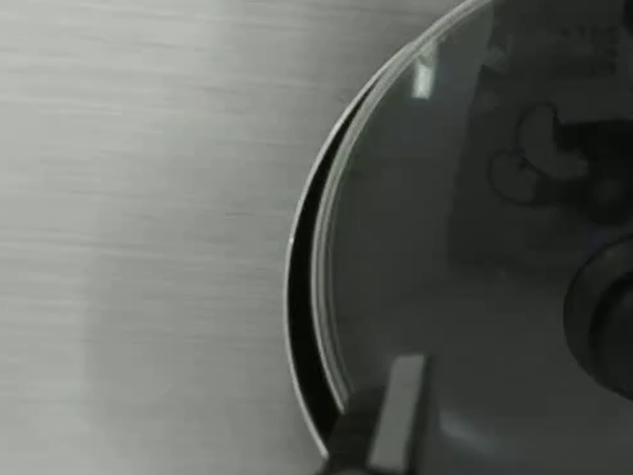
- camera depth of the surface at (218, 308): 48 centimeters
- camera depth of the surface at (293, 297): 38 centimeters
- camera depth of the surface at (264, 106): 46 centimeters
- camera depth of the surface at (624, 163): 34 centimeters
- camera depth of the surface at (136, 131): 47 centimeters
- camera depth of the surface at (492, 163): 35 centimeters
